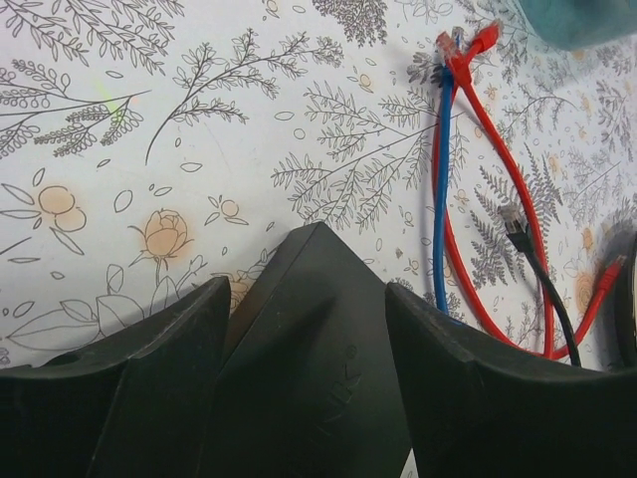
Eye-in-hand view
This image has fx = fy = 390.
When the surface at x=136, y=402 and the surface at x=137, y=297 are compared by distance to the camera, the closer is the surface at x=136, y=402.
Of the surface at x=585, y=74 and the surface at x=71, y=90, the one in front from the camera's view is the surface at x=71, y=90.
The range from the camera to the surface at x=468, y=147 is 273 millimetres.
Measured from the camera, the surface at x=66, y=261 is 134 millimetres away.
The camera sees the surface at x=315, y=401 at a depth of 150 millimetres.
